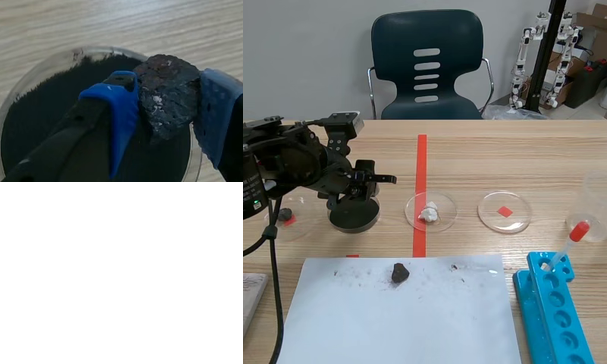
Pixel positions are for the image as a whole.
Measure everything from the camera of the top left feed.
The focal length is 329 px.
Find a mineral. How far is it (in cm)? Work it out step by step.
Position in the image: (167, 91)
Endpoints: (159, 54), (182, 127)
Apparent size = sqrt((182 - 159)**2 + (127 - 54)**2) = 77 px
True size ~ 3.4 cm
Depth = focal length * true size / apparent size = 329 * 3.4 / 77 = 14.5 cm
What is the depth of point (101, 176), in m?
0.115
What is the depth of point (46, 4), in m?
0.149
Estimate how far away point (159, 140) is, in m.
0.136
